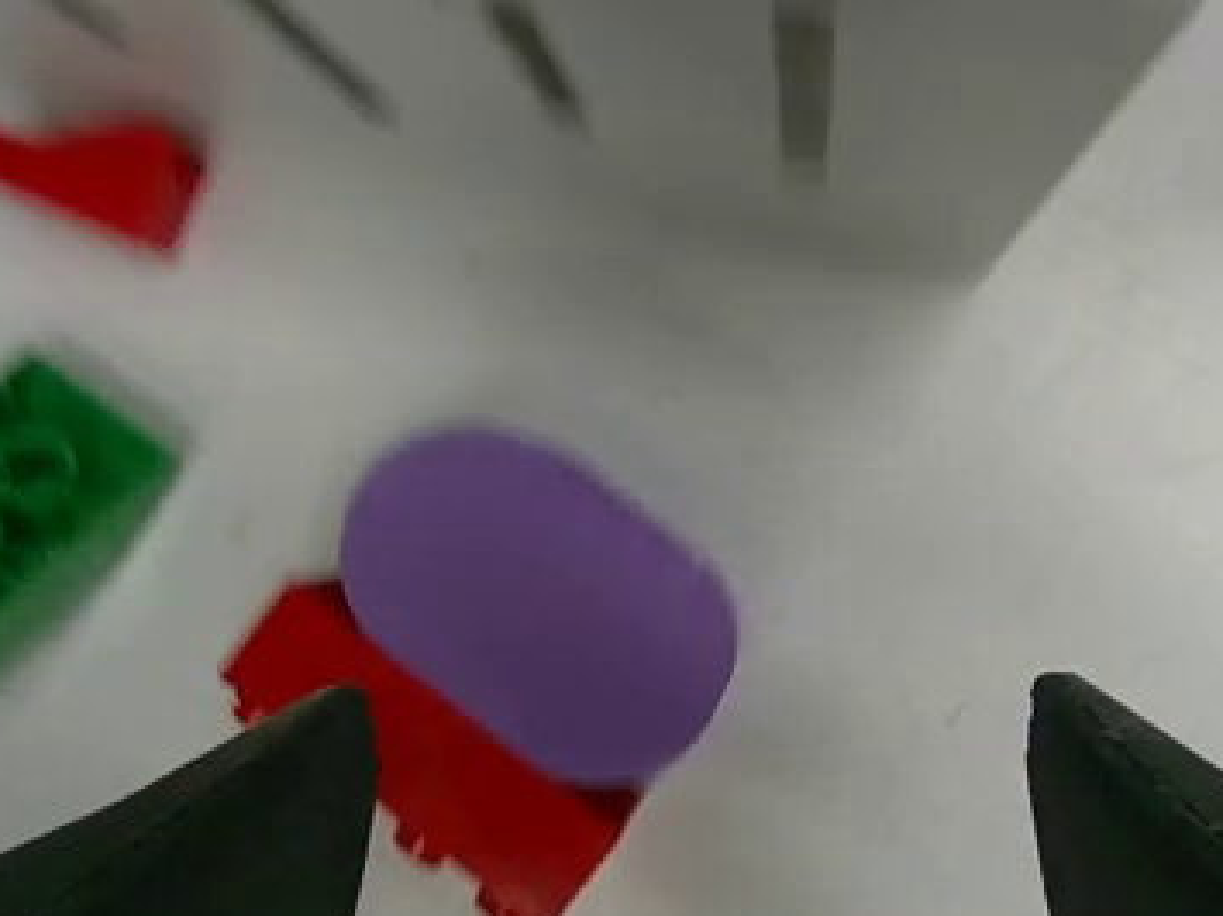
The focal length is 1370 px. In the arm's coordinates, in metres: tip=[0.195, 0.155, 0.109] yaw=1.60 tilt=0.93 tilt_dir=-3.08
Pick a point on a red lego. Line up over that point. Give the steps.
Red lego: at (470, 800)
Where the gripper would land: (727, 683)
Offset right in the image ≈ -0.040 m
Offset up in the image ≈ -0.018 m
Image right, in the arm's axes = (cos(yaw), sin(yaw)) = (cos(1.60), sin(1.60)) = (-0.029, 1.000)
Image up, in the arm's axes = (-sin(yaw), cos(yaw)) = (-1.000, -0.029)
Move = offset right × image right + offset up × image up = -0.040 × (-0.029, 1.000) + (-0.018) × (-1.000, -0.029) = (0.019, -0.039) m
Target = tip + move = (0.195, 0.155) + (0.019, -0.039) = (0.214, 0.116) m
Length of the move = √(0.019² + (-0.039)²) = 0.043 m
Lined up before the move (within 0.02 m)? 0.043 ≥ 0.02, so no
